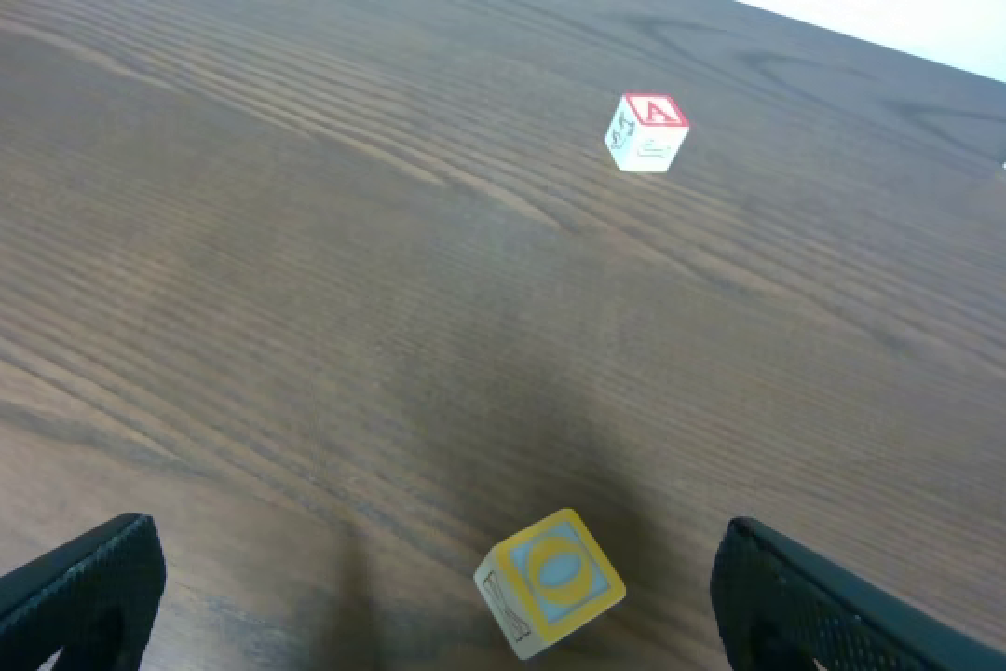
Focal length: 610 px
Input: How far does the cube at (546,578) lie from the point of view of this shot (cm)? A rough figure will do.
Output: Around 17 centimeters.
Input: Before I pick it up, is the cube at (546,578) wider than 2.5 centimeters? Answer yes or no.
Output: Yes.
